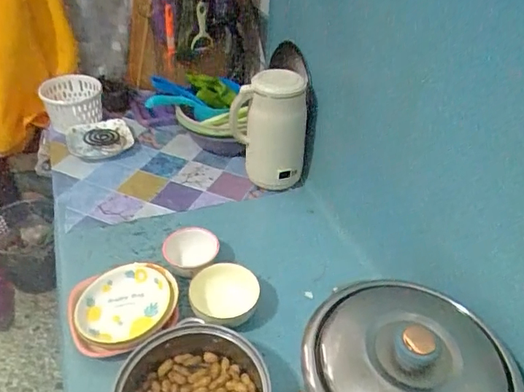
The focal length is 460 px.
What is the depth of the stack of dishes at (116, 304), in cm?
87.4
